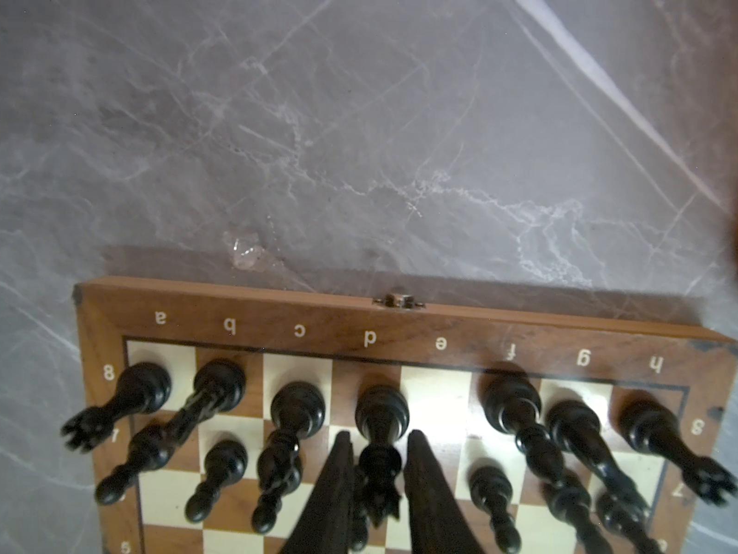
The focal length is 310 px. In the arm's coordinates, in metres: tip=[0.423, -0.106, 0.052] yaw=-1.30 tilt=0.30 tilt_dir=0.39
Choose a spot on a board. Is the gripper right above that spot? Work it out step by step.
Board: at (344, 343)
Where the gripper would land: (378, 451)
Error right in the image ≈ -0.013 m
Error up in the image ≈ 0.023 m
Image right, in the arm's axes = (cos(yaw), sin(yaw)) = (cos(-1.30), sin(-1.30)) = (0.267, -0.964)
Image up, in the arm's axes = (-sin(yaw), cos(yaw)) = (0.964, 0.267)
Move = error right · image right + error up · image up = -0.013 · (0.267, -0.964) + 0.023 · (0.964, 0.267) = (0.019, 0.019) m
Target = tip + move = (0.423, -0.106) + (0.019, 0.019) = (0.442, -0.087) m
Distance to move = √(0.019² + 0.019²) = 0.027 m
Lined up (within 0.02 m)? 0.027 ≥ 0.02, so no
